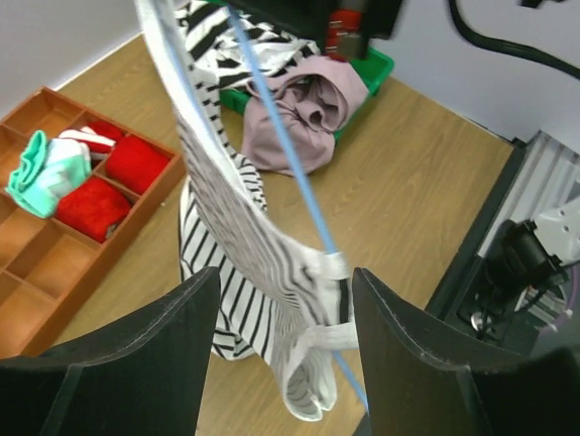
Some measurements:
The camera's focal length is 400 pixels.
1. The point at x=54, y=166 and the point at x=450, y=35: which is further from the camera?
the point at x=450, y=35
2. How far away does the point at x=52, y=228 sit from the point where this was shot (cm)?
about 54.2 centimetres
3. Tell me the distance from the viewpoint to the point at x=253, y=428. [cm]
about 47.8 centimetres
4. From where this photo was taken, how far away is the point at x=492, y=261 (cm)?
about 57.2 centimetres
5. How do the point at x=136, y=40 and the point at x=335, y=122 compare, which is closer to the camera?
the point at x=335, y=122
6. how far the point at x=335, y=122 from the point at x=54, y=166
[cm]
about 39.8 centimetres
